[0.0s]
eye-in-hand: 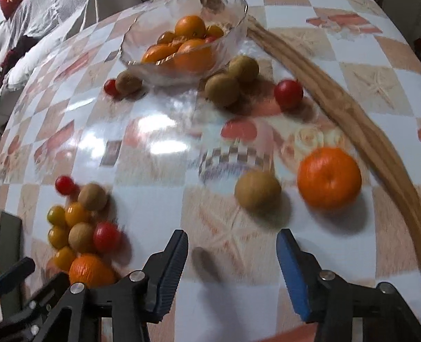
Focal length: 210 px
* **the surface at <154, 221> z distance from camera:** 0.146 m
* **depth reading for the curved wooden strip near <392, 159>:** 0.106 m
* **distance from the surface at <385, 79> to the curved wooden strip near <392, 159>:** 0.098 m
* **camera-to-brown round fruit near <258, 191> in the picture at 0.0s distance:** 0.114 m
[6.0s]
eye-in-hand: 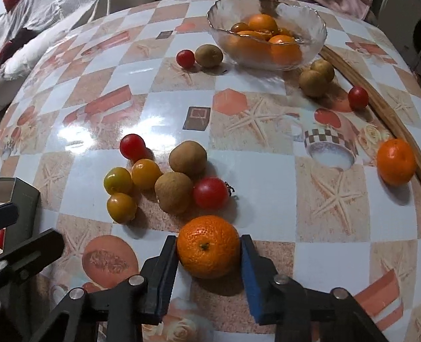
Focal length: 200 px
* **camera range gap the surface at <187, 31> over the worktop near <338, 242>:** 0.123 m
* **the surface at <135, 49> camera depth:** 0.234 m
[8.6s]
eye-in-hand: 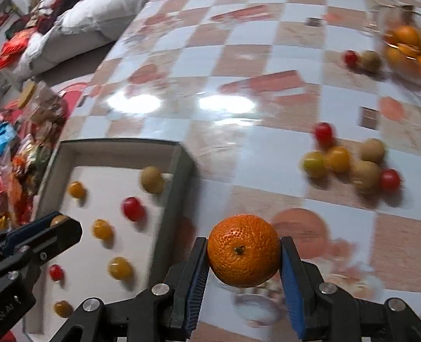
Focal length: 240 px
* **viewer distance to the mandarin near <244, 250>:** 0.097 m
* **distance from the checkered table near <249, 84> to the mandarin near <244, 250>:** 0.208 m
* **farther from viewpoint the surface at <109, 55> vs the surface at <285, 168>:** the surface at <109, 55>
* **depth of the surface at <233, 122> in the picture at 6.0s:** 0.163 m
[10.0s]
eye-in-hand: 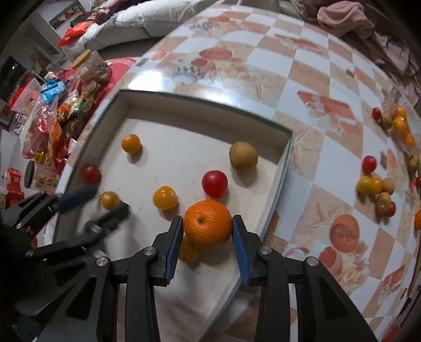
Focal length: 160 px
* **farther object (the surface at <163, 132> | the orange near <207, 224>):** the surface at <163, 132>
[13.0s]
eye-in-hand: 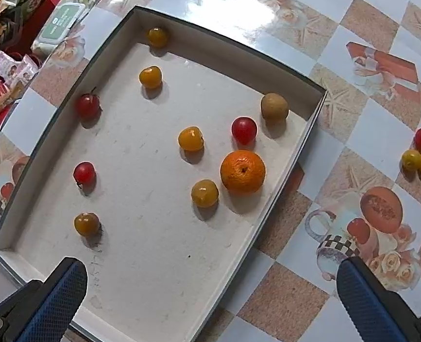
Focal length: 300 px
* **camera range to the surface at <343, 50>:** 0.284 m
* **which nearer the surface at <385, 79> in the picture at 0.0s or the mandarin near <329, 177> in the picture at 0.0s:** the mandarin near <329, 177> in the picture at 0.0s
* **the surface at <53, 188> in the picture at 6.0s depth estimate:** 0.159 m
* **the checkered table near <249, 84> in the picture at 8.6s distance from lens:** 0.254 m
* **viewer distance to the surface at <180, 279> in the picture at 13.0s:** 0.251 m
